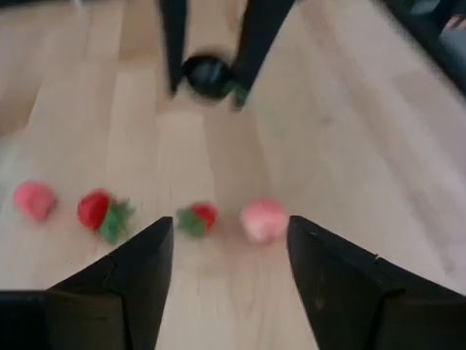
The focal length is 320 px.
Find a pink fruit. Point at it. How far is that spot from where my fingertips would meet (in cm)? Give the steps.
Where the fingertips would meet: pixel (228, 233), depth ≈ 11.0 cm
Pink fruit: pixel (264, 218), depth ≈ 20.9 cm
Forward = object depth - fingertip depth = 20.9 - 11.0 = 9.9 cm
Right of the fingertips ≈ 3.3 cm
Down from the fingertips ≈ 0.7 cm
Total distance = √(forward² + right² + down²) = √(9.9² + 3.3² + 0.7²) = 10.5 cm
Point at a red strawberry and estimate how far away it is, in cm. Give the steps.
Location: (197, 217)
Edge pixels: (179, 219), (216, 219)
Size in the image = 216 - 179 = 37 px
Actual size ≈ 2.7 cm
Distance from the camera = focal length · actual size / size in the image = 320 · 2.7 / 37 = 23.4 cm
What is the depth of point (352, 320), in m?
0.064
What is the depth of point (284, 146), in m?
0.277
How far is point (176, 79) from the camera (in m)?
0.148
